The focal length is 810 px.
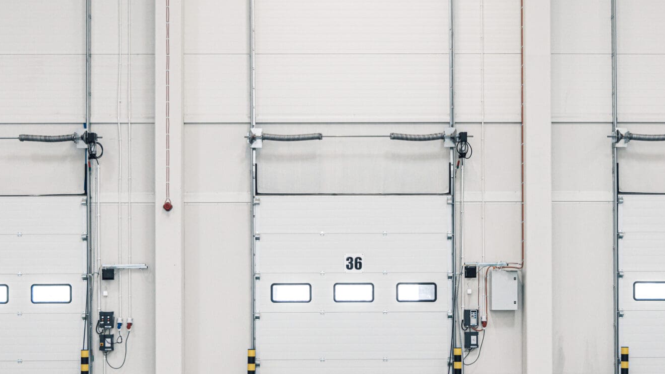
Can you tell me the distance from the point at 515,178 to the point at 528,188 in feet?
1.19

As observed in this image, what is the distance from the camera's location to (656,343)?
12275 millimetres

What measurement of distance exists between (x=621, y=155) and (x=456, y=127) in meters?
2.57

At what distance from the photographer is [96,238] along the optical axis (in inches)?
486

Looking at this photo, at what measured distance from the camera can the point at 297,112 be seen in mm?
12450

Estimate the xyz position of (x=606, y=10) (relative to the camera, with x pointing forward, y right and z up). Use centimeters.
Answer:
(1249, 422, 272)

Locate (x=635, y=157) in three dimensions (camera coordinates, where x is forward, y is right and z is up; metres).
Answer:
(12.43, 4.65, 0.45)

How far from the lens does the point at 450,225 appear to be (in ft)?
40.5

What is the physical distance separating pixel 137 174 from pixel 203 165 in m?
1.00

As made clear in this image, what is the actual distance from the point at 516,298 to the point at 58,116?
742cm

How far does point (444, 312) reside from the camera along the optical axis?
12305 millimetres

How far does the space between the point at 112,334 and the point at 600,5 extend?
893 cm

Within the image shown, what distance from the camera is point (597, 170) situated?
40.7 feet

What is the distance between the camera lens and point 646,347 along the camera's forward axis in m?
12.3

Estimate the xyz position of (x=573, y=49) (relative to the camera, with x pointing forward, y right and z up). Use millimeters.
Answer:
(12446, 3696, 2101)

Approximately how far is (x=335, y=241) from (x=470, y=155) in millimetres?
2424

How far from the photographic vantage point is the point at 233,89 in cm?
1242

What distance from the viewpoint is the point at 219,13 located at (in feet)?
40.9
